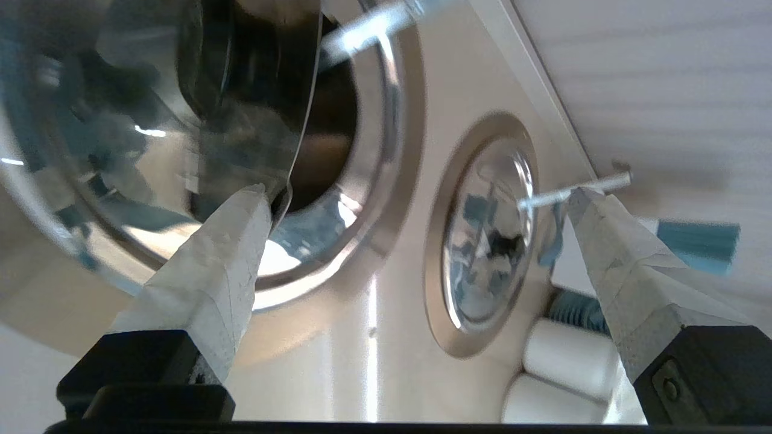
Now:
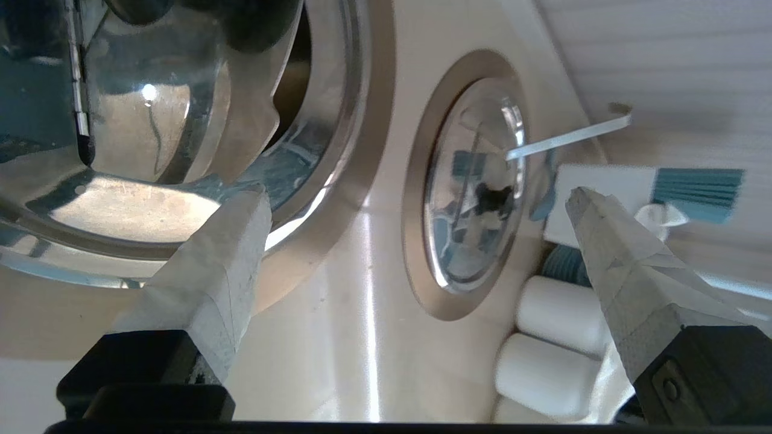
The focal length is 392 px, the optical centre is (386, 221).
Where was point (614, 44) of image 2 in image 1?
[616, 109]
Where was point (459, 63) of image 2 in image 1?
[478, 125]
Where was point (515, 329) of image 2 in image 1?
[522, 371]
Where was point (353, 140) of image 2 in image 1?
[387, 193]
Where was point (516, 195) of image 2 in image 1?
[526, 242]
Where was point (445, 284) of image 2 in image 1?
[458, 323]
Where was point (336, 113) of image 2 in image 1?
[373, 170]
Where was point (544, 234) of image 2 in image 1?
[551, 279]
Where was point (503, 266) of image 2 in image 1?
[512, 308]
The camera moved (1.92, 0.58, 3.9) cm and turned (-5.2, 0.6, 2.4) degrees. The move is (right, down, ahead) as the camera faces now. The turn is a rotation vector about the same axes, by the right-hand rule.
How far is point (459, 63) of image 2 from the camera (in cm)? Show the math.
Same point in image 1: (478, 125)
Lens distortion: small
Without the rotation = (478, 125) rotated by (5.2, -0.6, -2.4) degrees = (471, 83)
Parallax in y = 83 - 63 = 20 px
Pixels from centre = 83 - 221 = -138 px
Depth = (focal length * move down - pixels from centre * move ahead) / parallax = (392 * 0.58 - (-138) * 3.9) / 20 = (227.36 - (-538.2)) / 20 = 765.56 / 20 = 38.3 cm
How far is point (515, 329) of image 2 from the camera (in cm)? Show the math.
Same point in image 1: (522, 371)
Lens distortion: small
Without the rotation = (522, 371) rotated by (5.2, -0.6, -2.4) degrees = (519, 326)
Parallax in x = 519 - 515 = 4 px, too small to triangulate
Estimated depth ≈ 67.7 cm
